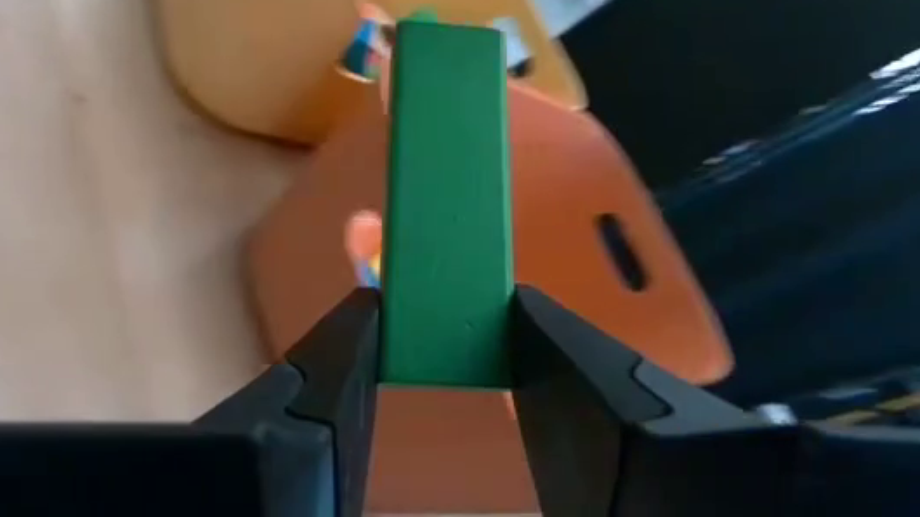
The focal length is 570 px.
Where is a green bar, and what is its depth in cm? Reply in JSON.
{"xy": [448, 221], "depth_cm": 10.7}
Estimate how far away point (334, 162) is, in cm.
21.7
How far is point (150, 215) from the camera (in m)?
0.245
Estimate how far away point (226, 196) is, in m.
0.282
